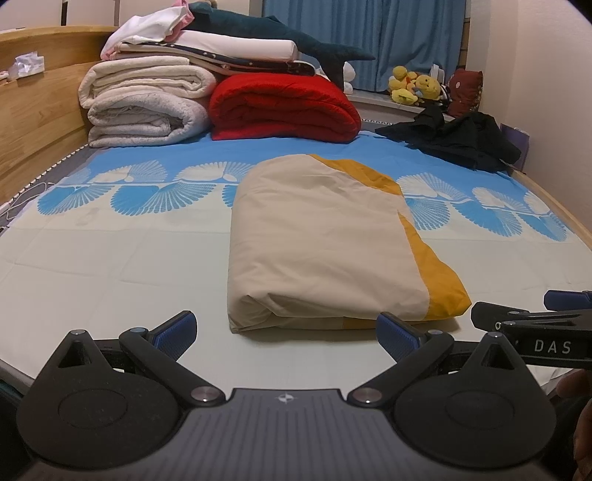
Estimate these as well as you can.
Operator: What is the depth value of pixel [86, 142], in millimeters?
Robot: Close to 949 mm.
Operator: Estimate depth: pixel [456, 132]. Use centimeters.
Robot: Roughly 101.3 cm from the viewpoint.
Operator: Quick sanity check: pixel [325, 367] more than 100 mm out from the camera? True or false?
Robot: True.
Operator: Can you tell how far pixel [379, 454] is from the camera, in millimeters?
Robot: It's about 41 mm away.
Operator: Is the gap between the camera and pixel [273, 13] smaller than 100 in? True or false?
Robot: True.
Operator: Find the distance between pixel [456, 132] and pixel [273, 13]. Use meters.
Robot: Just about 1.579 m.
